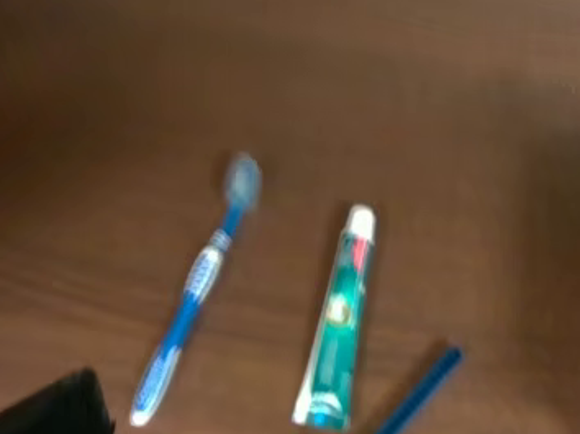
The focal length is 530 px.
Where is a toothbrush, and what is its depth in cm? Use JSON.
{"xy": [244, 174], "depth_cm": 37.7}
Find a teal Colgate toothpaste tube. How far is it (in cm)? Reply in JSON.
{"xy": [325, 395], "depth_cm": 32.3}
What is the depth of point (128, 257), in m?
0.37
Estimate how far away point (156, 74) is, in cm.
43.8
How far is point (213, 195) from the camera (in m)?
0.39
